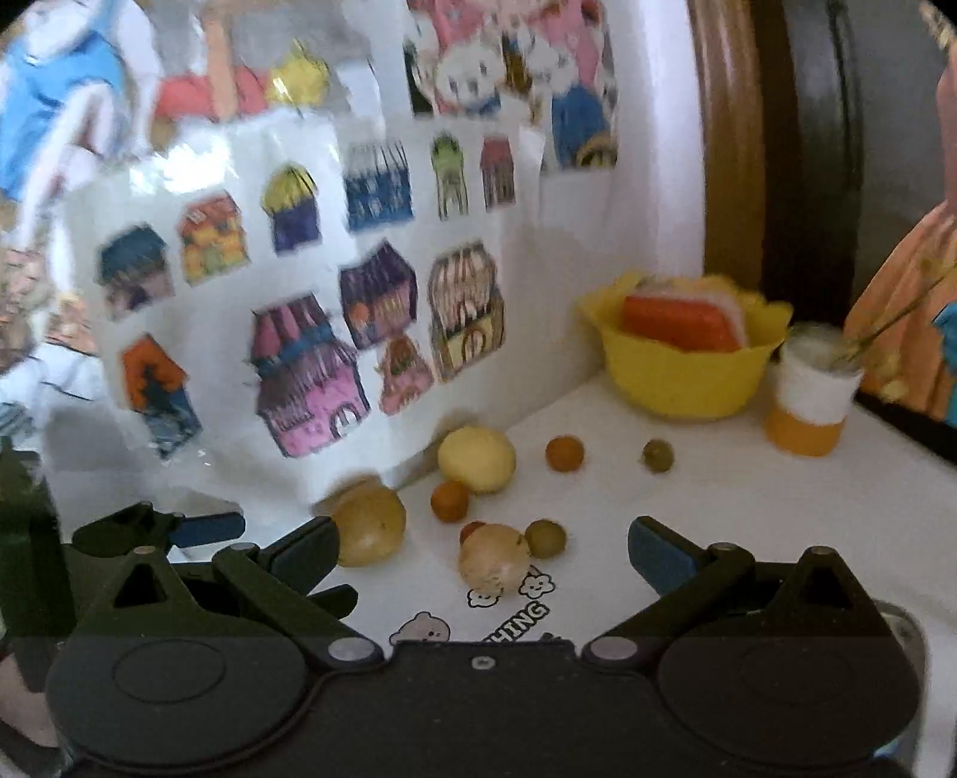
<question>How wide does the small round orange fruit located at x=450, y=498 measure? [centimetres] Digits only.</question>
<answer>3</answer>
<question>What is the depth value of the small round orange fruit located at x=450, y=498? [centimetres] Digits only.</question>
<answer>34</answer>
